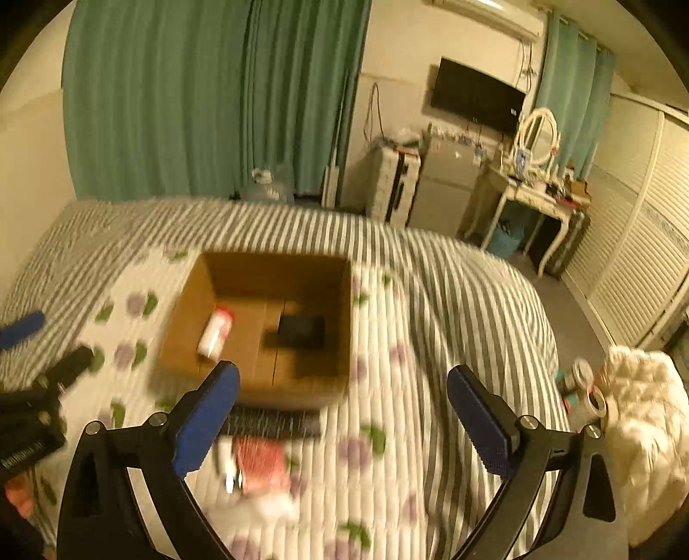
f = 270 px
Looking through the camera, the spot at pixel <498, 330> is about 33.2 cm away.
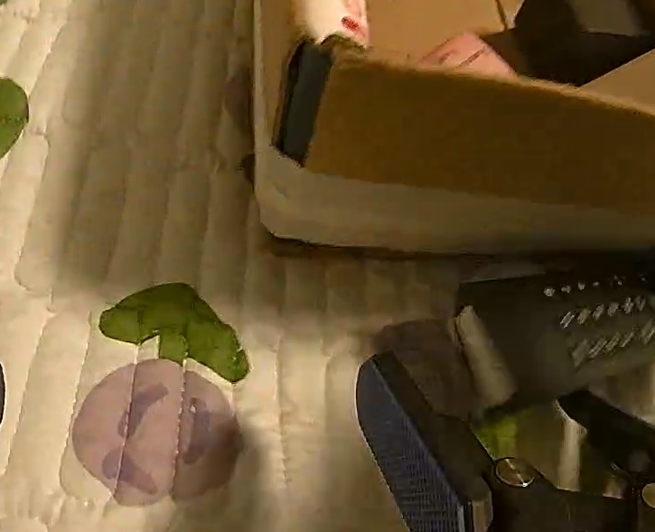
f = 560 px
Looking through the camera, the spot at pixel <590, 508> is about 8.2 cm away.
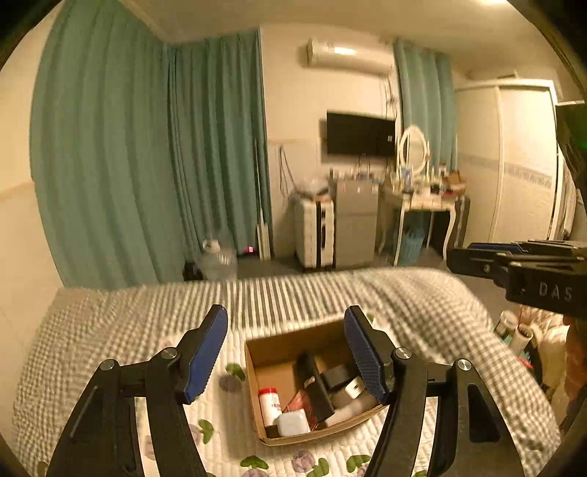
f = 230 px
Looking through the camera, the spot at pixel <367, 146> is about 189.7 cm away.
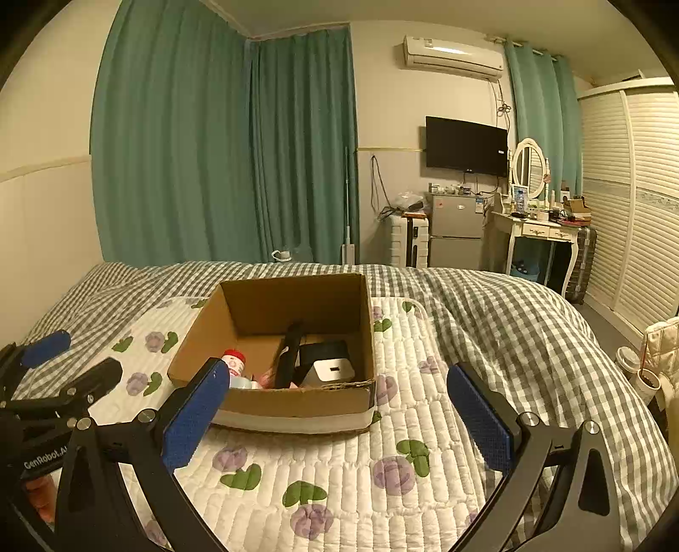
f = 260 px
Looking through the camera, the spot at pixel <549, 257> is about 179.8 cm away.
